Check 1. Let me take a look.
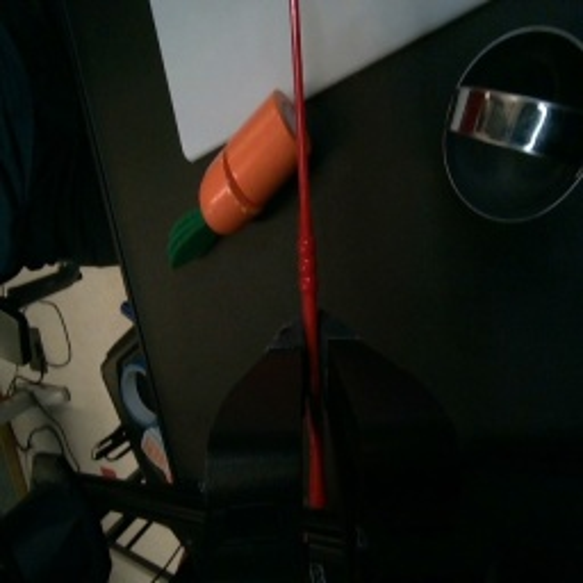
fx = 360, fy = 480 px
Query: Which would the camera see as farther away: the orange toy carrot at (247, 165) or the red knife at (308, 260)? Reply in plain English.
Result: The orange toy carrot is the more distant one.
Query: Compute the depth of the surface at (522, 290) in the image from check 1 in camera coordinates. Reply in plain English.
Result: Depth: 0.176m.
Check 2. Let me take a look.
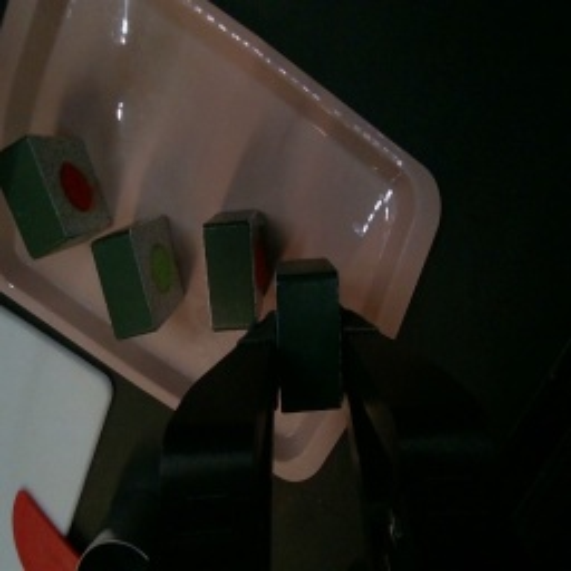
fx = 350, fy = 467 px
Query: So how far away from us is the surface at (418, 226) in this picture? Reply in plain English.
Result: Around 0.169m.
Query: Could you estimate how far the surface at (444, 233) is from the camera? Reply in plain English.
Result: Estimated at 0.178m.
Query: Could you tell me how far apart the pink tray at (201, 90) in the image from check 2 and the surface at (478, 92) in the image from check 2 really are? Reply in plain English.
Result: About 0.134m.
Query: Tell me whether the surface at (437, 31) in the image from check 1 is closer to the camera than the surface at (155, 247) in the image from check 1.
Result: yes
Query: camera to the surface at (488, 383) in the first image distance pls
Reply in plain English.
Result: The surface at (488, 383) in the first image sits about 0.191m away.
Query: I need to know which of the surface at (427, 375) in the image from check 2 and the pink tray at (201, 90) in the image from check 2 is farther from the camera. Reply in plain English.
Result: The pink tray at (201, 90) in the image from check 2 is further away.
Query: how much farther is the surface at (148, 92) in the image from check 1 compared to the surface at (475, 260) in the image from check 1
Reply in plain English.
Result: Around 0.087m deeper.
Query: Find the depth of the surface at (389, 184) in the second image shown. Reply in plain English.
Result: Approximately 0.174m.
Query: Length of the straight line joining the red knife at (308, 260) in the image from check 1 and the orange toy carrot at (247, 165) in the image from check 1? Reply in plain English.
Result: That's roughly 0.107m.
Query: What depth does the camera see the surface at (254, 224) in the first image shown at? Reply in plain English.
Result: The camera is 0.247m from the surface at (254, 224) in the first image shown.
